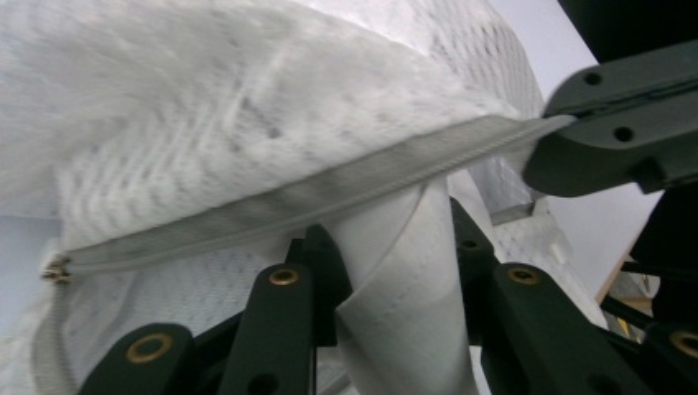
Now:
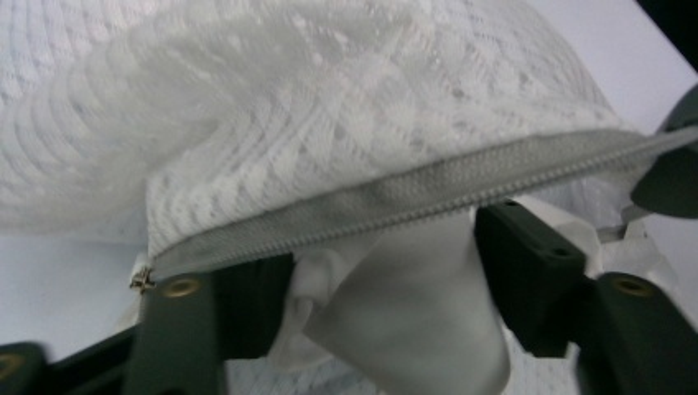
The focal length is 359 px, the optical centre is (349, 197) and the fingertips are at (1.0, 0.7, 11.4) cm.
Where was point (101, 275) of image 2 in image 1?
[11, 252]
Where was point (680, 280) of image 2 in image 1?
[574, 252]
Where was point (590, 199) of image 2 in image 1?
[505, 179]
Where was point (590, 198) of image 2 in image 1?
[505, 177]
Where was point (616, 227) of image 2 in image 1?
[527, 205]
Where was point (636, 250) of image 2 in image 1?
[541, 226]
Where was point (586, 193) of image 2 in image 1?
[503, 172]
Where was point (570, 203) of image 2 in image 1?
[489, 183]
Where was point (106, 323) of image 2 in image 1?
[19, 301]
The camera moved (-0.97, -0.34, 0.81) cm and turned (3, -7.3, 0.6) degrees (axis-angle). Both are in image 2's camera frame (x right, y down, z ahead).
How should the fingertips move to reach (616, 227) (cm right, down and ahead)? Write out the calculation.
Same point in image 1: (527, 205)
Lens distortion: small
Corrected for the turn = (527, 205) rotated by (-3, 7.3, -0.6) degrees = (589, 223)
Parallax in x = 589 - 616 = -27 px
Pixels from centre = 589 - 349 = 240 px
Depth = (focal length × move right - pixels from centre × move ahead) / parallax = (359 × (-0.97) - 240 × 0.81) / (-27) = (-348.23 - 194.4) / (-27) = -542.63 / (-27) = 20.1 cm
Right of the camera ≈ 15.1 cm
Down from the camera ≈ 1.7 cm
Offset = (right, down, depth) - fingertips = (15.1, 1.7, 20.1) - (1.0, 0.7, 11.4) = (14.1, 1.0, 8.7) cm
Would closing now pinch that exact spot? no
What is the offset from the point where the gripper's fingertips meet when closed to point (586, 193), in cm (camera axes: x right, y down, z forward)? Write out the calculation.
Same point in image 1: (503, 172)
Lens distortion: small
Corrected for the turn = (503, 172) rotated by (-3, 7.3, -0.6) degrees = (560, 188)
Parallax in x = 560 - 586 = -26 px
Pixels from centre = 560 - 349 = 211 px
Depth = (focal length × move right - pixels from centre × move ahead) / parallax = (359 × (-0.97) - 211 × 0.81) / (-26) = (-348.23 - 170.91) / (-26) = -519.14 / (-26) = 20.0 cm
Right of the camera ≈ 13.4 cm
Down from the camera ≈ -0.3 cm
Offset = (right, down, depth) - fingertips = (13.4, -0.3, 20.0) - (1.0, 0.7, 11.4) = (12.4, -1.0, 8.6) cm
Would closing now pinch that exact spot? no
